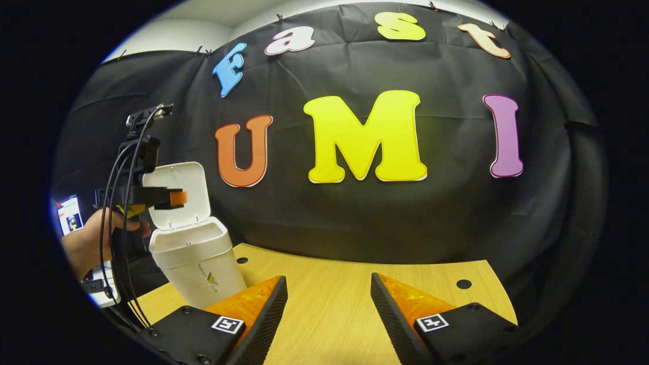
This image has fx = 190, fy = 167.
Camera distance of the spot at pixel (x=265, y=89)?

I'd say 63.3 centimeters.

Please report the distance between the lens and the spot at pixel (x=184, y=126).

It's about 83.7 centimeters away.

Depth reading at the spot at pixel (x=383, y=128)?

The depth is 49.3 centimeters.

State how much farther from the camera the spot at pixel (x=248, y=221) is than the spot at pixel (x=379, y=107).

Depth difference is 25.5 centimeters.

